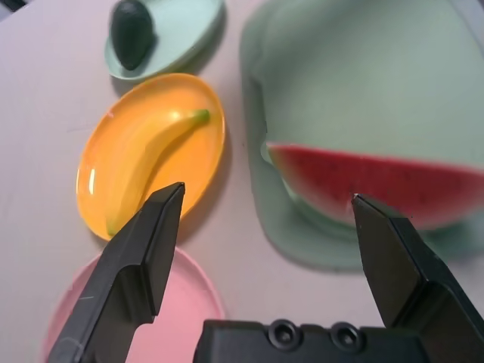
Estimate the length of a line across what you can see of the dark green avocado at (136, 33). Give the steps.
True size ≈ 5.3 cm
Opposite edges: (111, 37), (152, 32)
Apparent size = sqrt((152 - 111)^2 + (37 - 32)^2) = 41 px
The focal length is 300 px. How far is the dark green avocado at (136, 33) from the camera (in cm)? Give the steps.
Depth = focal length * true size / apparent size = 300 * 5.3 / 41 = 38.8 cm
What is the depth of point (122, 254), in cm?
8.0
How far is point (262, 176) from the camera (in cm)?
27.6
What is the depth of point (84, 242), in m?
0.334
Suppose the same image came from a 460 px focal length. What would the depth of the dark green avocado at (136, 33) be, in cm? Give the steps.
Depth = focal length * true size / apparent size = 460 * 5.3 / 41 = 59.5 cm
